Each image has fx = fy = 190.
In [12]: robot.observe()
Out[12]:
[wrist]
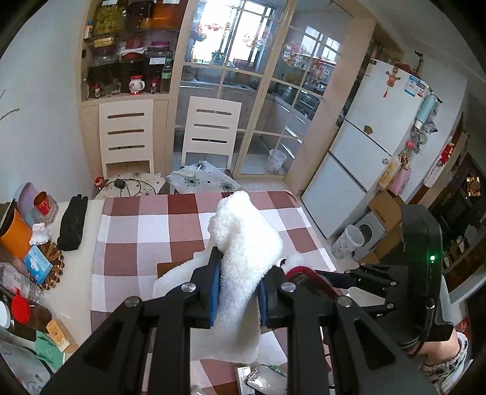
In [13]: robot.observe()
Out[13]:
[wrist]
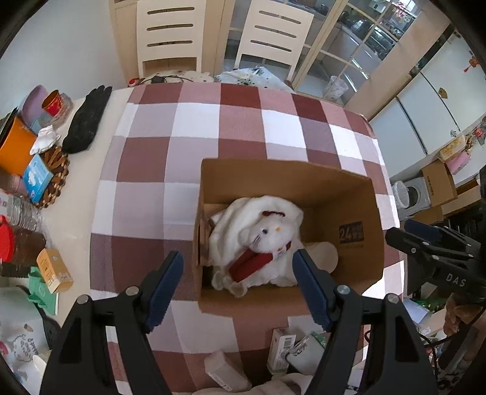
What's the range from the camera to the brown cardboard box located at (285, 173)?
0.7 ft
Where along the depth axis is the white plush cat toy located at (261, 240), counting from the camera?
0.8 ft
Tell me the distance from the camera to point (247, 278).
0.8 ft
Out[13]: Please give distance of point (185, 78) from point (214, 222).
3.1 ft
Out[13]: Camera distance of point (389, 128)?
3.8 ft
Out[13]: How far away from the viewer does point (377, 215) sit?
0.7 ft
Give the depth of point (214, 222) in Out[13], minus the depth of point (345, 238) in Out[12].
-3.9 ft
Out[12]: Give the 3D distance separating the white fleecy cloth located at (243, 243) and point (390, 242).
6.8 ft
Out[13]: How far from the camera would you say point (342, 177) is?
0.8 ft
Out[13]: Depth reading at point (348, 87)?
5.0 ft
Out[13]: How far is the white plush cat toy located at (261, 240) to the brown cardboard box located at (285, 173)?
0.3 ft
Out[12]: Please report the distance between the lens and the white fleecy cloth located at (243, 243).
0.4 ft
